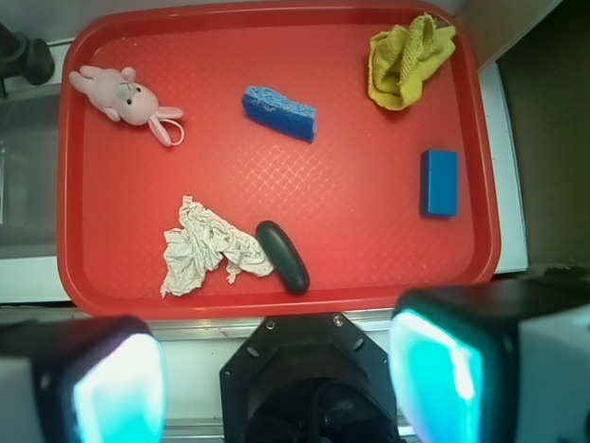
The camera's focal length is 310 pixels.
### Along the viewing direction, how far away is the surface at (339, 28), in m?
Looks like 0.332 metres.

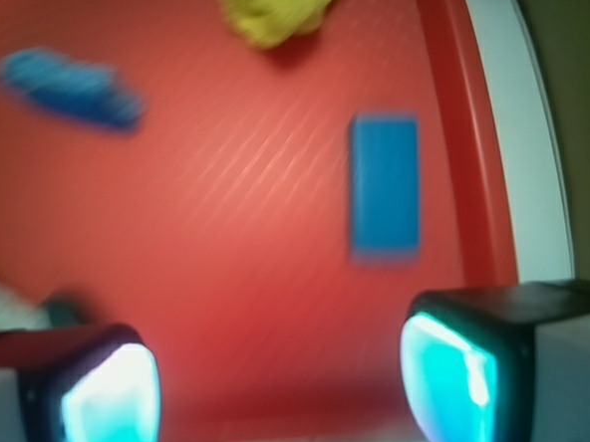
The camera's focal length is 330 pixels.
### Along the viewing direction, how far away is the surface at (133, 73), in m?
Looks like 0.177 metres.

